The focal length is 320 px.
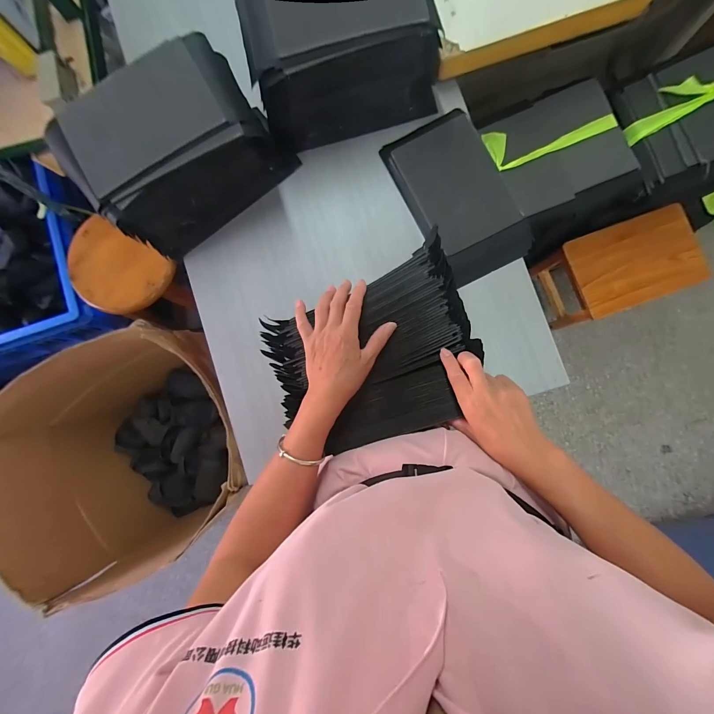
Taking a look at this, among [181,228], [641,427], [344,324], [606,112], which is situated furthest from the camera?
[641,427]

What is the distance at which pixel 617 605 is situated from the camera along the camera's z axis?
0.183 meters

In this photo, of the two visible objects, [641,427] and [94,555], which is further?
[641,427]

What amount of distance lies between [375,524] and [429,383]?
0.217m

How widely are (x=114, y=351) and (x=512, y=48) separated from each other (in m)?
1.229

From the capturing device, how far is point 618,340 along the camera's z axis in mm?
1260

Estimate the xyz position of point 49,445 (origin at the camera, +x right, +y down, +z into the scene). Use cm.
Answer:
(-92.6, 26.8, 97.6)

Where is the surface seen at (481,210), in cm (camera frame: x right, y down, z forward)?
(21.6, -25.4, 56.3)

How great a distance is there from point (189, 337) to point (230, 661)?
0.822 m

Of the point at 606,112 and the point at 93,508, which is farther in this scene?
the point at 93,508

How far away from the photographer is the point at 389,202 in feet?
1.986

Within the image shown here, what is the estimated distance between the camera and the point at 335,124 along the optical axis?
57.5 centimetres

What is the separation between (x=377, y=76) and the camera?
0.509 meters

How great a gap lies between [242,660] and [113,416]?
126.7 cm

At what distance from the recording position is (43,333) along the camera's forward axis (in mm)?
945

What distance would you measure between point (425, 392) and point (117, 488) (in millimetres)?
1274

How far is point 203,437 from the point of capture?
1.260 metres

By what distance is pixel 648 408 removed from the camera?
119.7 cm

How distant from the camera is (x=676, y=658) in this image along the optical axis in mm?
162

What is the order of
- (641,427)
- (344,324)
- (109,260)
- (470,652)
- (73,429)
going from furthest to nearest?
1. (641,427)
2. (73,429)
3. (109,260)
4. (344,324)
5. (470,652)

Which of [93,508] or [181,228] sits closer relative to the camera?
[181,228]

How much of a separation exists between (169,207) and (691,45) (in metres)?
1.607

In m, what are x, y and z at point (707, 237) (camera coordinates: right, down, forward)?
(1.351, -0.461, 1.248)
